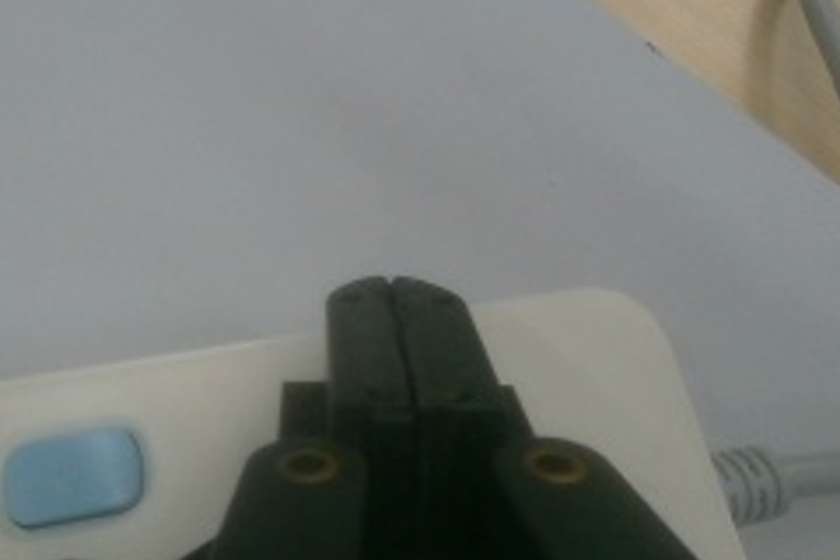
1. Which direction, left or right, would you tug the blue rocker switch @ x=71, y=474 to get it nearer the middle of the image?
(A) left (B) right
(B) right
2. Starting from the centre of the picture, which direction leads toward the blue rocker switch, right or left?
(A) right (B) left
(B) left
